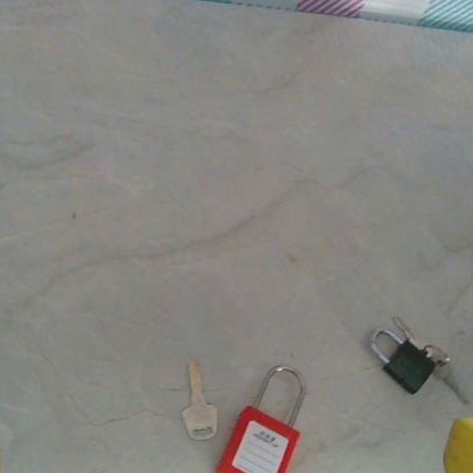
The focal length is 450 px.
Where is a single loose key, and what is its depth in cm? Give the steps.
Pixel: (197, 405)
Edge pixels: (199, 367), (199, 439)
Span in the image = 439 - 367 = 72 px
Actual span ≈ 4.8 cm
Depth = focal length * actual span / span in the image = 450 * 4.8 / 72 = 30.0 cm
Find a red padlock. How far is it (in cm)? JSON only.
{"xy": [258, 450], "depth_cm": 27.7}
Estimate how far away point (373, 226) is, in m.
0.406
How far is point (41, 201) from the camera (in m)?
0.358
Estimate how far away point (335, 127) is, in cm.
46.0
